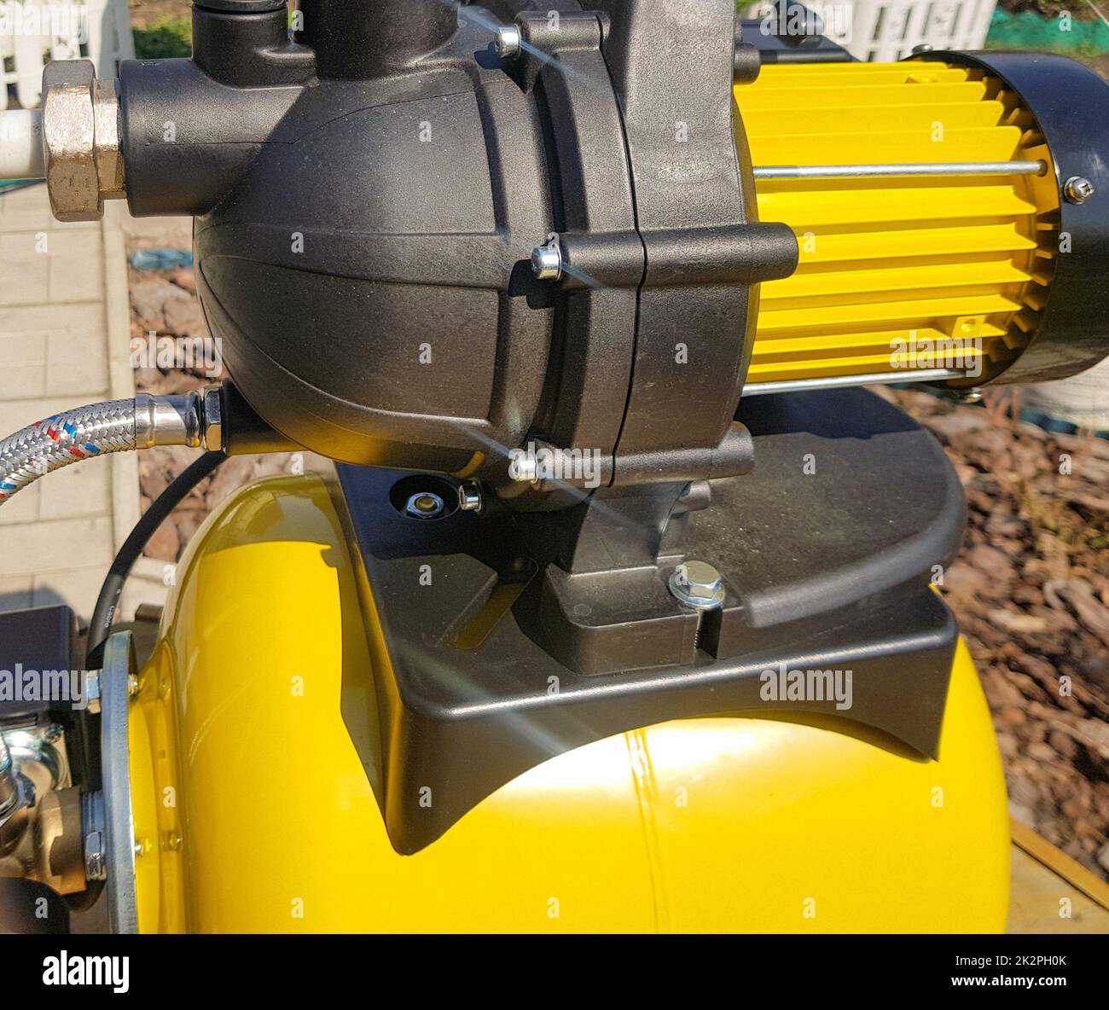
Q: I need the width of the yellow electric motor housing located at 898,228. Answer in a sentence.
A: It measures about 116mm.
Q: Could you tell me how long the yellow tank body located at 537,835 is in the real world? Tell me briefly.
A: around 341mm
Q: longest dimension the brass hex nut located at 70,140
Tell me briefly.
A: Somewhere around 51mm.
